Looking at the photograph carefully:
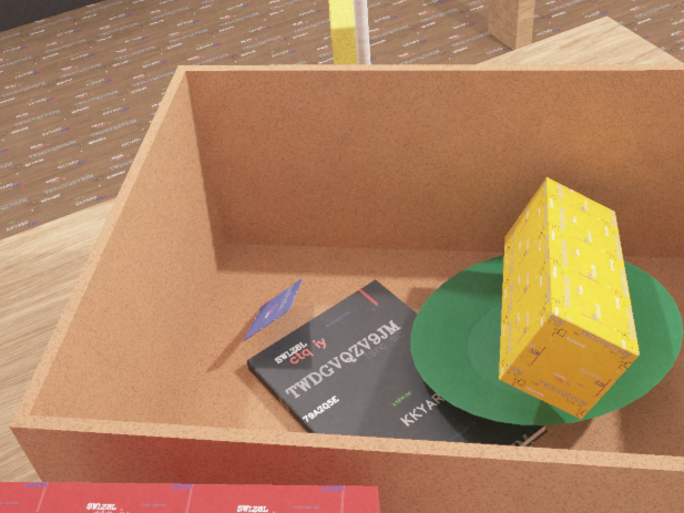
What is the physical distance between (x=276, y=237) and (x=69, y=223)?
0.829 ft

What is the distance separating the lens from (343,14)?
96.9 centimetres

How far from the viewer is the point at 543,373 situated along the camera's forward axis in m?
0.643

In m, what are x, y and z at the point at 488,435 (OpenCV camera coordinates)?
(0.122, 0.150, 0.727)

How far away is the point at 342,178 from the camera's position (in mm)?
860

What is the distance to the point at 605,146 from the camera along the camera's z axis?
2.609ft

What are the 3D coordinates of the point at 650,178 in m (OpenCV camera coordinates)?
(0.287, -0.072, 0.814)

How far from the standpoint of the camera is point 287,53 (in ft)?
9.508

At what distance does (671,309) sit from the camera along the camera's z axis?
752 mm

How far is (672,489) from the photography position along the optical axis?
47.7cm

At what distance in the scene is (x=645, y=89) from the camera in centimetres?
74.9

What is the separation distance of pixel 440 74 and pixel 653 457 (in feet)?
1.329

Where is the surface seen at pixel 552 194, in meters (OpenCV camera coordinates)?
(0.185, -0.054, 0.767)

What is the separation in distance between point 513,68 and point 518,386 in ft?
0.917

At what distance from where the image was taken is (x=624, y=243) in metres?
0.873

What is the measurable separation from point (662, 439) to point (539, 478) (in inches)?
11.44
